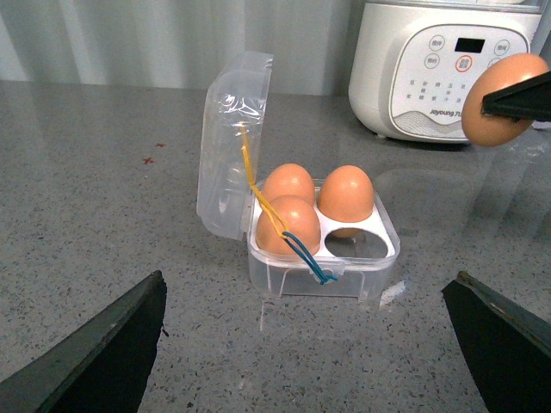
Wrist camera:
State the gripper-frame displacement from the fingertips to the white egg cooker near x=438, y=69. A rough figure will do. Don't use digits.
one hundred eighty-six millimetres right, fourteen millimetres up, three hundred fifty-seven millimetres forward

